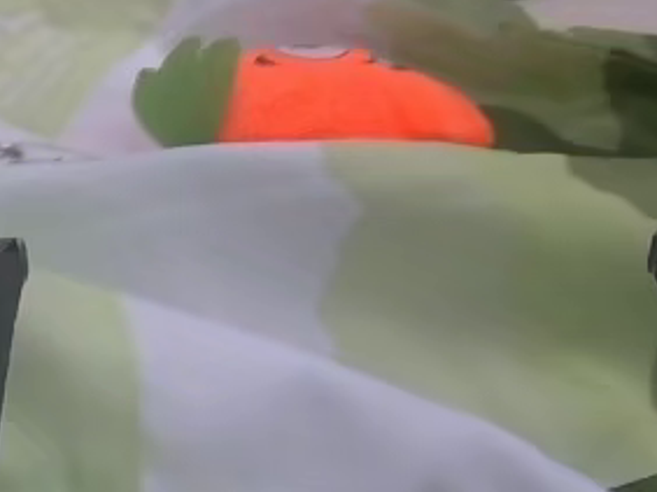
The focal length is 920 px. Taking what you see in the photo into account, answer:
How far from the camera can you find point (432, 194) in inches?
8.61

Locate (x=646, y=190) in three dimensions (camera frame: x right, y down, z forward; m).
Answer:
(0.079, -0.014, 0.239)

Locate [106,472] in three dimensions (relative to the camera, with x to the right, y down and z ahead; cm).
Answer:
(-3.6, 3.7, 14.8)

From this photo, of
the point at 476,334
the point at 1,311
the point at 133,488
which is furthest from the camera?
the point at 476,334

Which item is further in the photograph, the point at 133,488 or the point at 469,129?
the point at 469,129

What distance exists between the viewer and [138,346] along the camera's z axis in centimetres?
15.9

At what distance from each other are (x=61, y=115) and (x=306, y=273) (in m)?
0.109

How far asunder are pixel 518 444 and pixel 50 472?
3.22 inches

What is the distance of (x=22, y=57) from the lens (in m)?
0.298

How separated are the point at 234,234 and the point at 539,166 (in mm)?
78

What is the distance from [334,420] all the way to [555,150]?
139 millimetres

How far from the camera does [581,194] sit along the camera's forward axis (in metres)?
0.229

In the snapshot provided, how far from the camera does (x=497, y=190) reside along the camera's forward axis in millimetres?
222

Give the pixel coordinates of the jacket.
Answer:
[262, 341]

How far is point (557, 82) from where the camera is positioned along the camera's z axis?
30.2cm

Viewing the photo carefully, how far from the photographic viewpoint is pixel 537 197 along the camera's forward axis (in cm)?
22.4

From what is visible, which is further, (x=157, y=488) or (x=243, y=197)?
(x=243, y=197)

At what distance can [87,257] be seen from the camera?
0.205 meters
